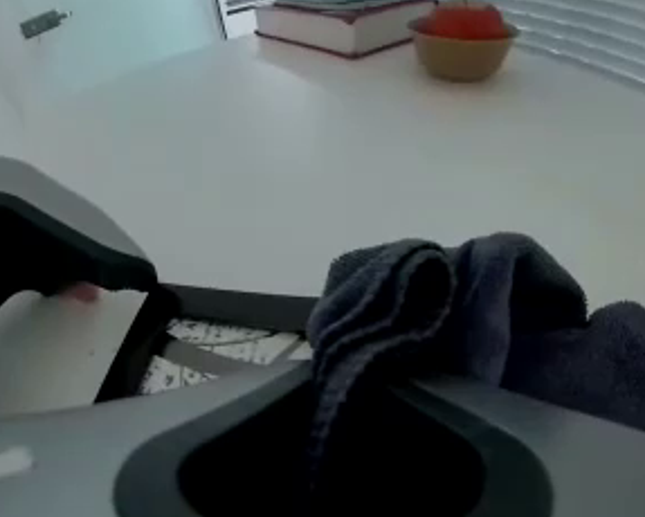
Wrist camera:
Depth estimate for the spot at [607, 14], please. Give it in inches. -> approx. 10.4 inches
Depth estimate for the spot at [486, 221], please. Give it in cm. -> approx. 17.5 centimeters
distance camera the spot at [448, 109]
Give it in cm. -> approx. 26.3 centimeters
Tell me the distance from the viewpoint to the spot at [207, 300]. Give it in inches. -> approx. 5.8 inches
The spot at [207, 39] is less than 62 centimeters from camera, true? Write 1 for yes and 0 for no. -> 0
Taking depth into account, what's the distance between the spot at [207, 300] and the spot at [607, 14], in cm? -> approx. 51.6 centimeters
